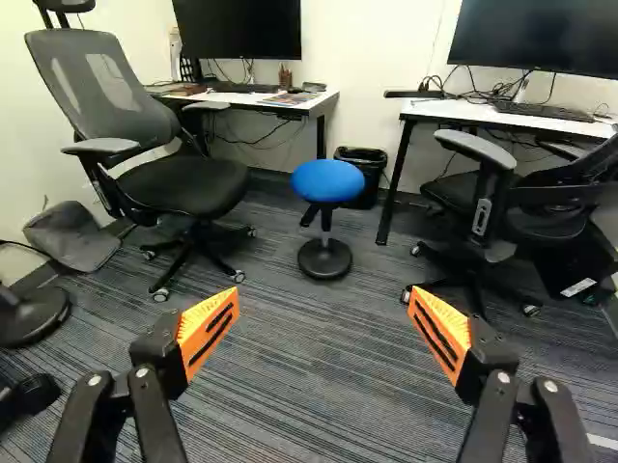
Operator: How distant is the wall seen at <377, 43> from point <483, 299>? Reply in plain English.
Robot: The segment joining point <483, 299> and the wall seen at <377, 43> has a length of 156.5 centimeters.
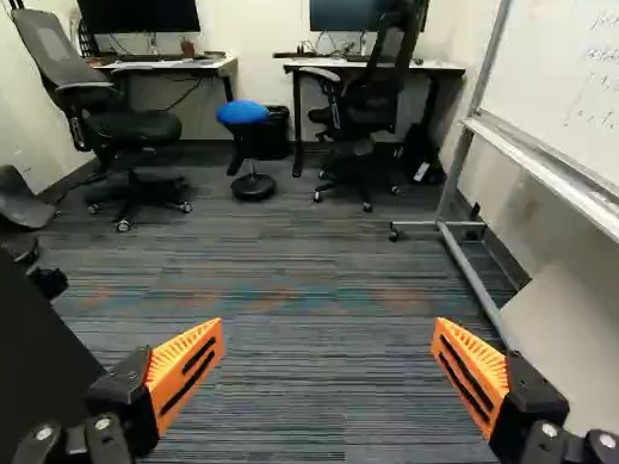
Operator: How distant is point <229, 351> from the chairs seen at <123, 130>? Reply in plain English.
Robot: The segment joining the chairs seen at <123, 130> and point <229, 351> has a length of 128.7 centimeters.
